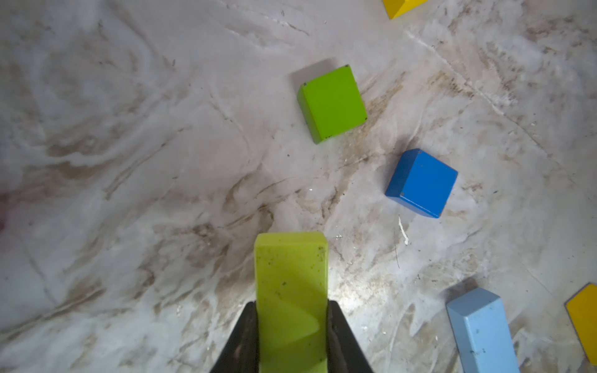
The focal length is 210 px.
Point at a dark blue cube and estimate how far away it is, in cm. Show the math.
Position in the image: (421, 182)
Endpoints: (409, 208), (434, 158)
Span in the image = sqrt((434 - 409)**2 + (208 - 158)**2) = 56 px
Actual span ~ 3.1 cm
Depth = focal length * actual span / span in the image = 210 * 3.1 / 56 = 11.6 cm
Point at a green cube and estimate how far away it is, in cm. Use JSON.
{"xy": [333, 103], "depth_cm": 11.2}
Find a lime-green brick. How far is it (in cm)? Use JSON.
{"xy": [291, 274], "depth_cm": 8.4}
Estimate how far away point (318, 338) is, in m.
0.085
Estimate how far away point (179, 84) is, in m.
0.115
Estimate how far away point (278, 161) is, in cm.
12.5
